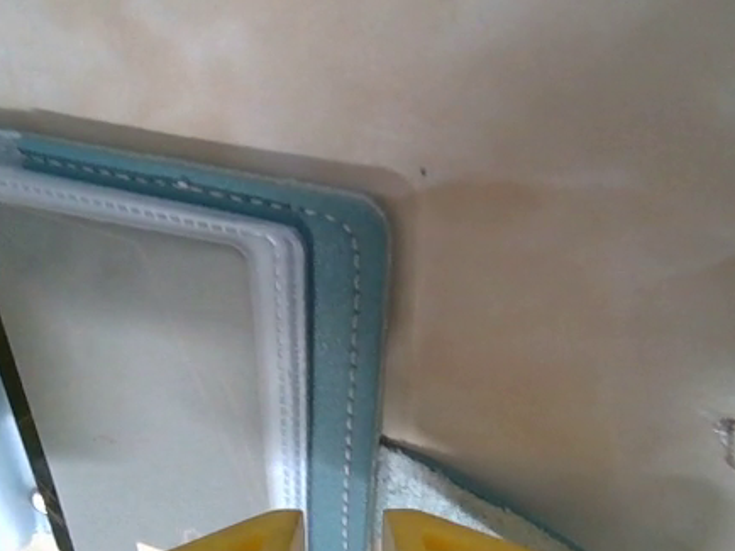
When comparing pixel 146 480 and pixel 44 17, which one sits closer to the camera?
pixel 44 17

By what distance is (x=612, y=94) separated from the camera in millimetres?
68

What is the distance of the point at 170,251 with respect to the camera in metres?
0.09

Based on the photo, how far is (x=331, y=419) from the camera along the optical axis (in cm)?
9.6

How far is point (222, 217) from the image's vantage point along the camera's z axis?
0.284 feet

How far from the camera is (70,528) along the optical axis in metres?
0.13

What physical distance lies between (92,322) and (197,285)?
2.3cm

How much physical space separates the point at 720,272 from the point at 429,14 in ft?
0.14

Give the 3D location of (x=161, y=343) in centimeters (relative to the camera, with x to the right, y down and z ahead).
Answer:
(-3.1, 1.0, 9.9)

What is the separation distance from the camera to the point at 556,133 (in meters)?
0.07

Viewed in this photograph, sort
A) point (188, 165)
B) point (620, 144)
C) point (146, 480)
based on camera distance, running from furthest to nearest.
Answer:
point (146, 480) > point (188, 165) > point (620, 144)

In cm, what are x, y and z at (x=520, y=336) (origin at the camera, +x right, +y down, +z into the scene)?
(1.9, 0.8, 8.5)

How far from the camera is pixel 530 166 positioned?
0.07 m

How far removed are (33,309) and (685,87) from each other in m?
0.10

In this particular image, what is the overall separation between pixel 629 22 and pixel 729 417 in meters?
0.05

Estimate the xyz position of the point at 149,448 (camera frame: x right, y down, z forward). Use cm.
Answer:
(-3.7, 2.9, 11.1)

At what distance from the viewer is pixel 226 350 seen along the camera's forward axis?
95 mm

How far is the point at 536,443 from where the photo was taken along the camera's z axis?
0.09m

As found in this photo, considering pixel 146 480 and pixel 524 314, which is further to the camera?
pixel 146 480

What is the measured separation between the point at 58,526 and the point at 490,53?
126mm

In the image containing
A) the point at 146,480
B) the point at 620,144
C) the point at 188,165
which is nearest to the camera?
the point at 620,144

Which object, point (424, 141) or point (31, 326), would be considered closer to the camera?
point (424, 141)

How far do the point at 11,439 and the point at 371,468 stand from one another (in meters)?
0.08
